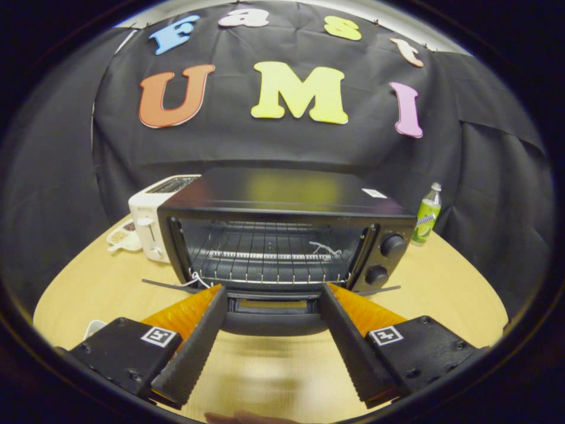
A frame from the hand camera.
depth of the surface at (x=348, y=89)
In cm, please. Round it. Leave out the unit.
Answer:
57
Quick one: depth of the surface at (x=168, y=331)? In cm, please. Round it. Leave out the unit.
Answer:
6
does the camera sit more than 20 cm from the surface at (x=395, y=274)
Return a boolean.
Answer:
true
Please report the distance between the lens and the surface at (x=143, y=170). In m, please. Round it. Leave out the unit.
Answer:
0.57
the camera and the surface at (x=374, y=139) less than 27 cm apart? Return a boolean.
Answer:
false
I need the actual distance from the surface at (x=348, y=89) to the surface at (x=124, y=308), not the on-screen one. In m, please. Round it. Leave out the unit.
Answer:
0.95
